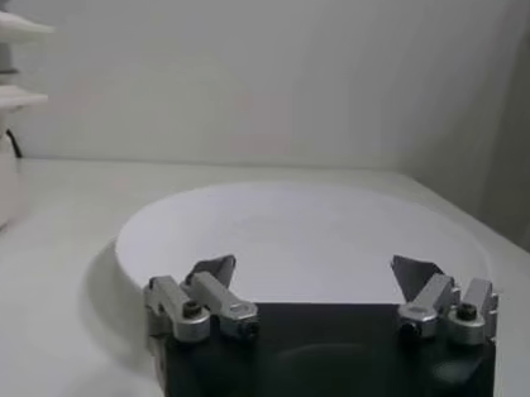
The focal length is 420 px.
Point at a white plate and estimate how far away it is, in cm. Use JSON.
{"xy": [314, 235], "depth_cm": 43.1}
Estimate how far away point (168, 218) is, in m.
0.39
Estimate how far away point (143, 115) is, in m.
0.67
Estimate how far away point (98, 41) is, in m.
0.63
